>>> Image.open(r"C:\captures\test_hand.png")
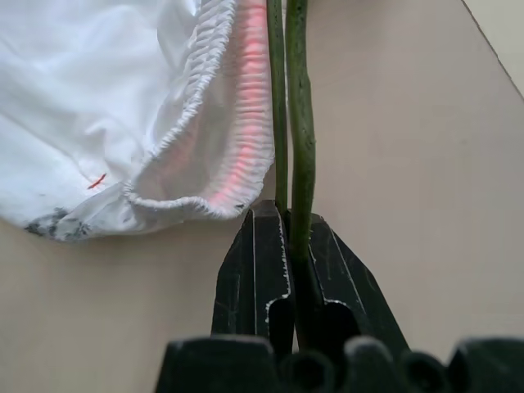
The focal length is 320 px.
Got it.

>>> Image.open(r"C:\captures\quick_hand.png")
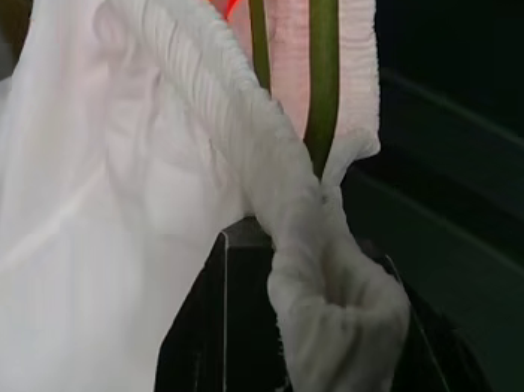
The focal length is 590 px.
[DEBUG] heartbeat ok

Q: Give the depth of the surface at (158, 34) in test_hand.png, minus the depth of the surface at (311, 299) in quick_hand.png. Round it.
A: 11 cm
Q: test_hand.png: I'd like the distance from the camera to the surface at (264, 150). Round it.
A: 10 cm
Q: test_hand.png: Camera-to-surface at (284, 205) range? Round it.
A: 8 cm
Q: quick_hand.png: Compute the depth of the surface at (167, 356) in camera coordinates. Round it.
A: 7 cm
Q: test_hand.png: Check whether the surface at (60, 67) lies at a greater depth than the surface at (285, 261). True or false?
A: true
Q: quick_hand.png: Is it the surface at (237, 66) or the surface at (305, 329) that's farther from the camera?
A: the surface at (237, 66)
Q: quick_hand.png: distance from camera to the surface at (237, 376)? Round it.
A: 6 cm
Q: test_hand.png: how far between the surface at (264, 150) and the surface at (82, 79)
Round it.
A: 12 cm
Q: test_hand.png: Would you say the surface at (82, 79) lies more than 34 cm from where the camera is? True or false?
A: false
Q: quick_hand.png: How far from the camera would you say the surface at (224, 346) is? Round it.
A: 6 cm
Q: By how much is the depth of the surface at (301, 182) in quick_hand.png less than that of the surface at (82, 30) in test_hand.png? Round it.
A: 10 cm
